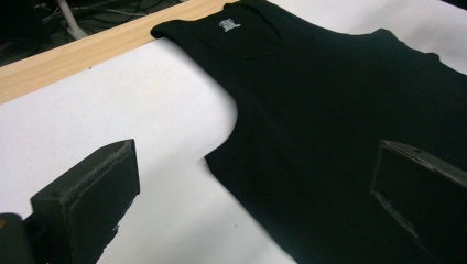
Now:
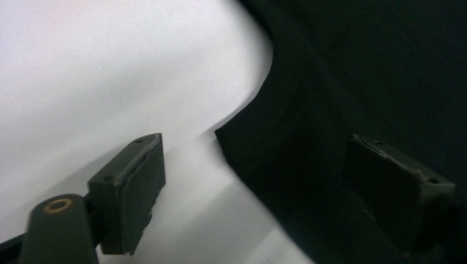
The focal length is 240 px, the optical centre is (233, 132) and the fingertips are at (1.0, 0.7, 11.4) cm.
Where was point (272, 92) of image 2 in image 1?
[237, 135]
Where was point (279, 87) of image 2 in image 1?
[241, 132]
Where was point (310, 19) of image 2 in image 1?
[263, 90]
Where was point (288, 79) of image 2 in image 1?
[246, 127]
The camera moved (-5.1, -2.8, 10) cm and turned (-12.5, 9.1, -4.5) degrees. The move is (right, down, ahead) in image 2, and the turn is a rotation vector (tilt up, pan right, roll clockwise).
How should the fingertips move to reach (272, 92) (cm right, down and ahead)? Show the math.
Same point in image 1: (237, 135)
Lens distortion: small
Without the rotation = (237, 135) rotated by (12.5, -9.1, 4.5) degrees = (200, 80)
Parallax in x = 200 − 272 = -72 px
Pixels from centre = 200 − 233 = -33 px
Depth = (focal length × move right − pixels from centre × move ahead) ÷ parallax = (240 × (-5.1) − (-33) × 10) ÷ (-72) = (-1224 − (-330)) ÷ (-72) = -894 ÷ (-72) = 12.4 cm
Right of the camera = (x − centre x) × depth ÷ focal length = (272 − 233) × 12.4 ÷ 240 = 2.0 cm
Down from the camera = (y − centre y) × depth ÷ focal length = (92 − 132) × 12.4 ÷ 240 = -2.1 cm
From the fingertips = (right, down, depth) − fingertips = (2.0, -2.1, 12.4) − (1.0, 0.7, 11.4) = (1.0, -2.8, 1.0) cm
Would the fingertips close on that exact spot? no
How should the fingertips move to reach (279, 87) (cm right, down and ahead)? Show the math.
Same point in image 1: (241, 132)
Lens distortion: small
Without the rotation = (241, 132) rotated by (12.5, -9.1, 4.5) degrees = (204, 78)
Parallax in x = 204 − 279 = -75 px
Pixels from centre = 204 − 233 = -29 px
Depth = (focal length × move right − pixels from centre × move ahead) ÷ parallax = (240 × (-5.1) − (-29) × 10) ÷ (-75) = (-1224 − (-290)) ÷ (-75) = -934 ÷ (-75) = 12.5 cm
Right of the camera = (x − centre x) × depth ÷ focal length = (279 − 233) × 12.5 ÷ 240 = 2.4 cm
Down from the camera = (y − centre y) × depth ÷ focal length = (87 − 132) × 12.5 ÷ 240 = -2.3 cm
From the fingertips = (right, down, depth) − fingertips = (2.4, -2.3, 12.5) − (1.0, 0.7, 11.4) = (1.4, -3.0, 1.1) cm
Would the fingertips close on that exact spot? no
